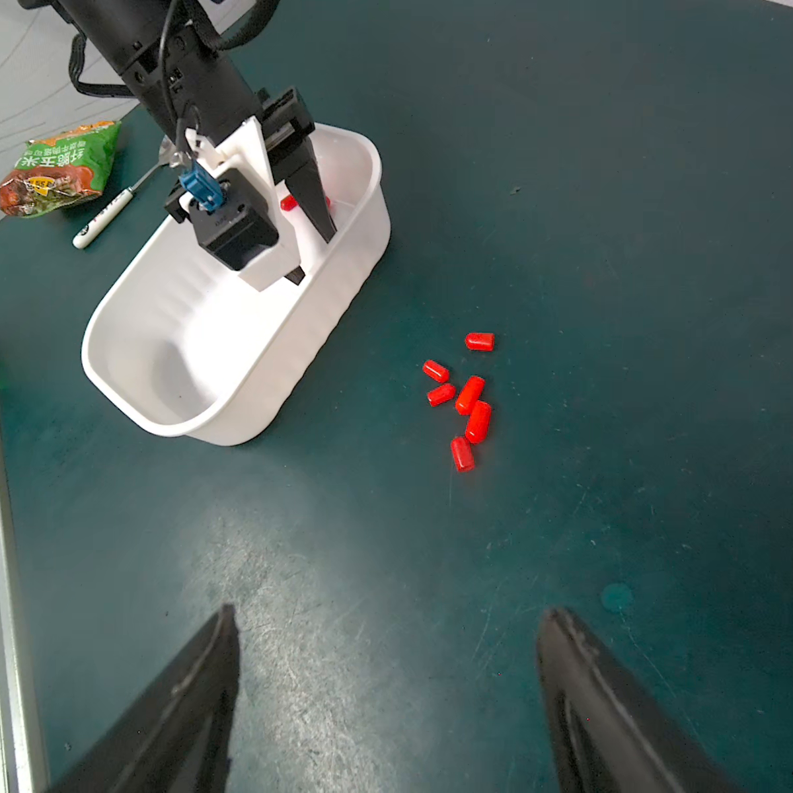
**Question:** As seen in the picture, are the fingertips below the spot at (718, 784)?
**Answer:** no

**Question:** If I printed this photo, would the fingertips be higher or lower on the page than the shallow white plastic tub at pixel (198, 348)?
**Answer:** lower

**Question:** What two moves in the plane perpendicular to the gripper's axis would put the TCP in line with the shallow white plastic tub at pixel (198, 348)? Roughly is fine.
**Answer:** 163 mm left and 60 mm down

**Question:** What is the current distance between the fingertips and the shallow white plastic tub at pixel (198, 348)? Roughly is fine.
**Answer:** 352 mm

